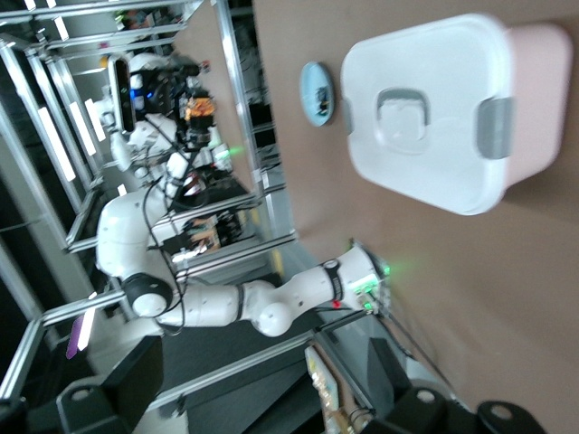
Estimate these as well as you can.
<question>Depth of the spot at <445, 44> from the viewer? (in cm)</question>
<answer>40.0 cm</answer>
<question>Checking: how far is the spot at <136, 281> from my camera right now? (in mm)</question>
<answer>805 mm</answer>
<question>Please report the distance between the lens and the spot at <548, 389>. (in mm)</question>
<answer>603 mm</answer>
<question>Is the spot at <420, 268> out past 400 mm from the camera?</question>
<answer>yes</answer>
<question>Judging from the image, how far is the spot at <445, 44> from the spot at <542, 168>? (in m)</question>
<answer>0.222 m</answer>
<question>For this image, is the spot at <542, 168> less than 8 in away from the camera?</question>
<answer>no</answer>
